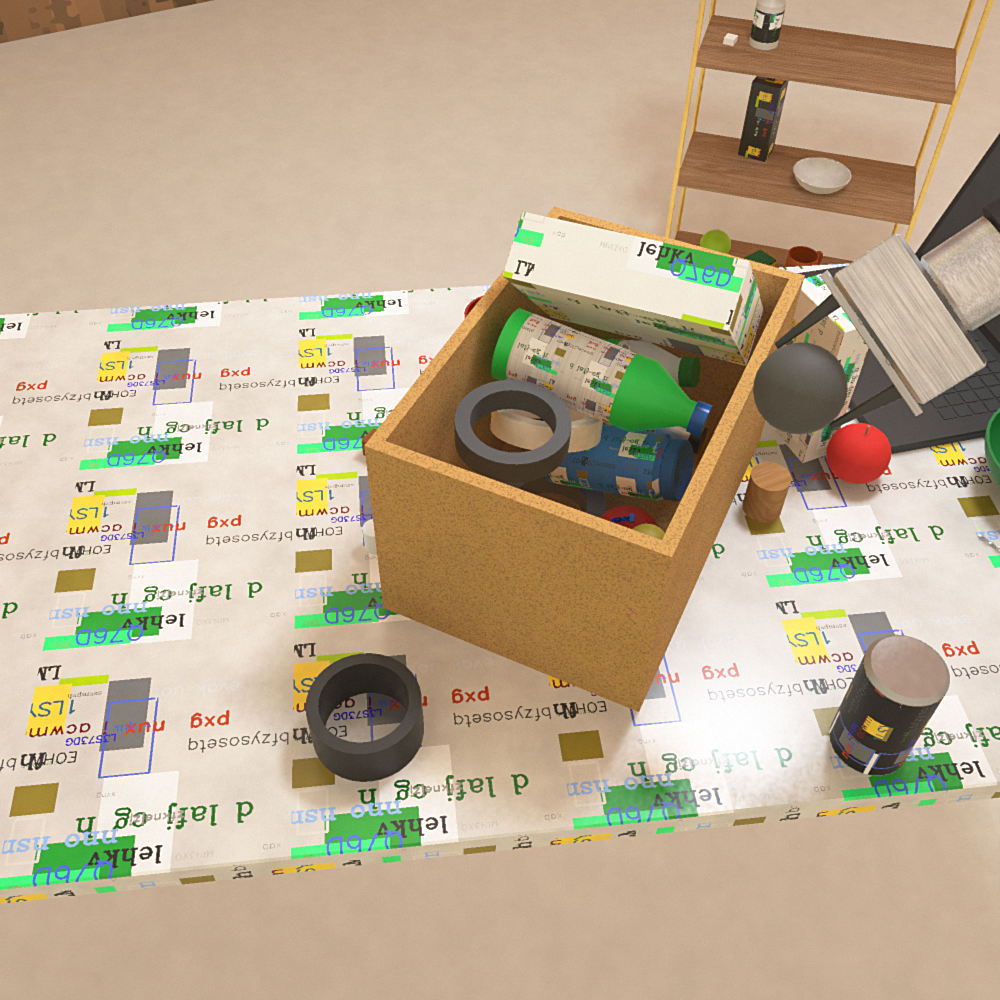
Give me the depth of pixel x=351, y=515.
Around 109.6 cm
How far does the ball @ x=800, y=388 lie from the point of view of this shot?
Around 74.9 cm
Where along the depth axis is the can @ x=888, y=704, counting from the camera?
Around 82.9 cm
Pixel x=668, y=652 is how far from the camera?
Around 98.9 cm
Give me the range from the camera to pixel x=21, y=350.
Around 126.1 cm
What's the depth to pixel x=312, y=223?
Around 290.5 cm
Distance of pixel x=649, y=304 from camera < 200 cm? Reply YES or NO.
YES
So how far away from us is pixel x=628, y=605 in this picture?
Around 84.6 cm
